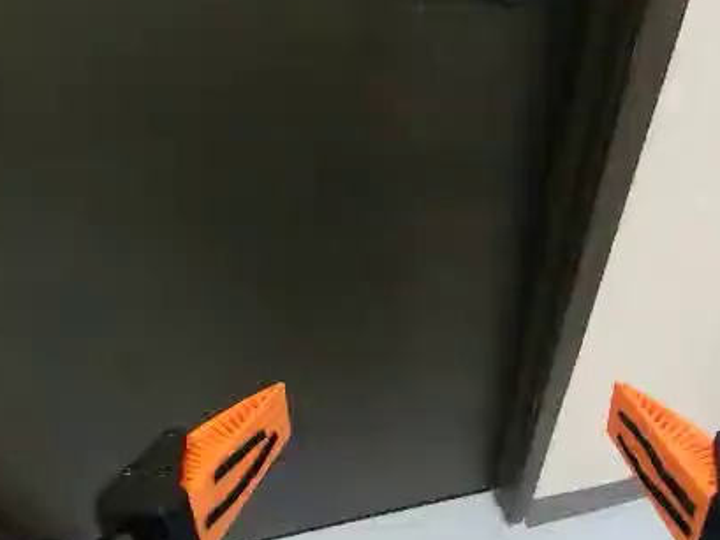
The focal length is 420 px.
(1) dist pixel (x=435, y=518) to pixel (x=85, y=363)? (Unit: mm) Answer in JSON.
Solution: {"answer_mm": 707}
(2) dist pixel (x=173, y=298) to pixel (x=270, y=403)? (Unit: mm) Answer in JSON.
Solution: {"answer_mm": 418}
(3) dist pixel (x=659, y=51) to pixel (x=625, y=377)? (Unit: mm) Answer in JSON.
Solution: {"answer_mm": 489}
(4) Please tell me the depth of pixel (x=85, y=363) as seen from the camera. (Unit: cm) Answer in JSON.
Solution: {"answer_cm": 60.3}
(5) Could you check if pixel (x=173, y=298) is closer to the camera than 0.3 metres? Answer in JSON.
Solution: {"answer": false}
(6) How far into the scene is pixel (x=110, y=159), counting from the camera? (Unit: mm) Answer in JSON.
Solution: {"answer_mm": 456}
